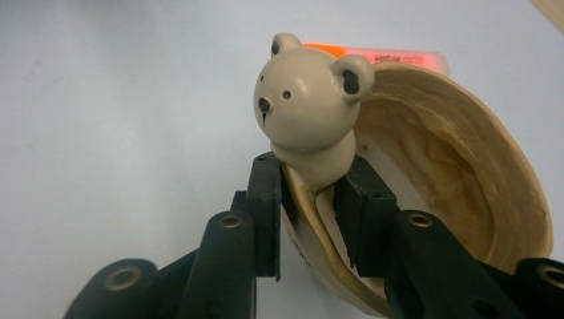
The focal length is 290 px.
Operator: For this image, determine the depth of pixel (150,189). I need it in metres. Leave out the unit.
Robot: 0.165
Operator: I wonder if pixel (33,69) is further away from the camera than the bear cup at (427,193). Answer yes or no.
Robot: Yes
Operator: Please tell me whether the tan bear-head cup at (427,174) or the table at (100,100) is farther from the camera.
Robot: table
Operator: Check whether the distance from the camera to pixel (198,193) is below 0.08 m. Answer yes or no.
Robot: No
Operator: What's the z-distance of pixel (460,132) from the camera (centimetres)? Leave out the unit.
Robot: 12.0
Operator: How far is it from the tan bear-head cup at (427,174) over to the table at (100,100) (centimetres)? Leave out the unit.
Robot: 19.8
